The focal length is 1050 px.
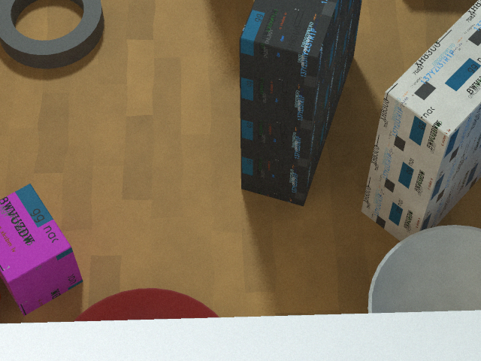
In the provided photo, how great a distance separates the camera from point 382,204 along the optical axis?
954 millimetres

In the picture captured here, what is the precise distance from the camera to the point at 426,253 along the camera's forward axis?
0.934 meters

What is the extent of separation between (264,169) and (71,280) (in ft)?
0.663

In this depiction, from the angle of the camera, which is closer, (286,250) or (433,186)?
(433,186)

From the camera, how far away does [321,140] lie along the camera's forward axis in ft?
3.248

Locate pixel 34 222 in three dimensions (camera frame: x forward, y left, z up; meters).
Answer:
(0.910, 0.179, -0.037)

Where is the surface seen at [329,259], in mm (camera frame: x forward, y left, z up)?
(972, -83, -74)

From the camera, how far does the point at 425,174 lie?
2.830ft

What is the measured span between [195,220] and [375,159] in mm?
190

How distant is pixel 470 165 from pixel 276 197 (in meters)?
0.185

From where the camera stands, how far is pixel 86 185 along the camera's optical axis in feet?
3.323

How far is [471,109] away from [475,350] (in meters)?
0.449

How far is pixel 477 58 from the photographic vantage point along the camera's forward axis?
0.835 metres

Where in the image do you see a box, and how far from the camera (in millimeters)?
(291, 89), 838 millimeters

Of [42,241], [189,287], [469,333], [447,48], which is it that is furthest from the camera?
[189,287]

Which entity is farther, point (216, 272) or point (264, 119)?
point (216, 272)

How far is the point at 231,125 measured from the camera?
3.429ft

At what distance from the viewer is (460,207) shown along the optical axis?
39.29 inches
